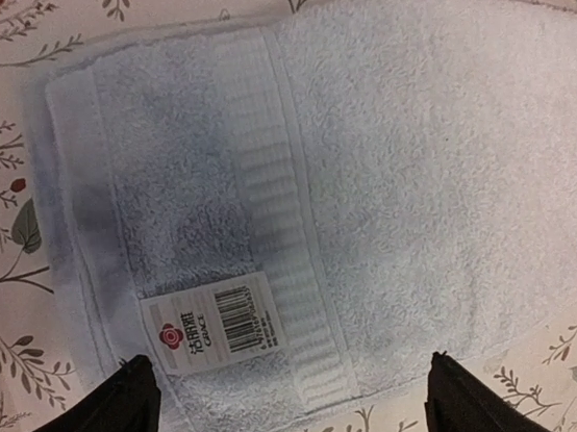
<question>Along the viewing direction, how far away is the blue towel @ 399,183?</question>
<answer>0.128m</answer>
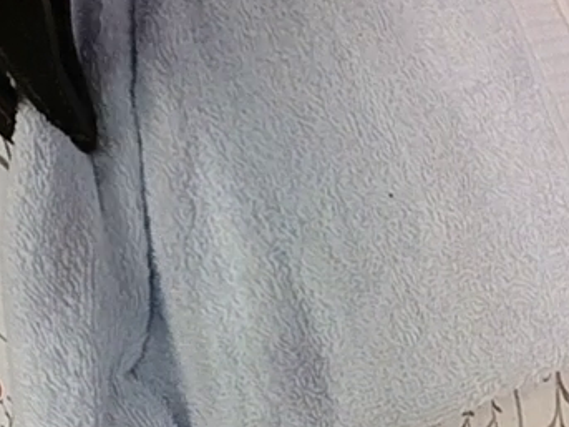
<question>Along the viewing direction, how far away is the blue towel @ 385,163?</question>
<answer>0.173m</answer>
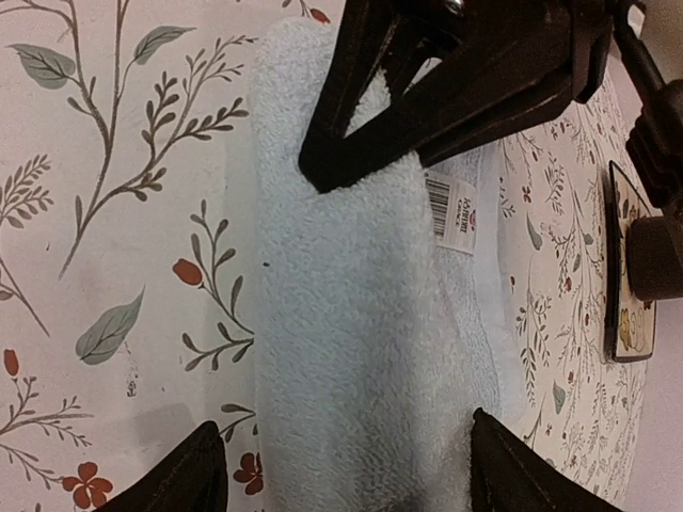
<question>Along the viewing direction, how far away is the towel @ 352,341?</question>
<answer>0.092m</answer>
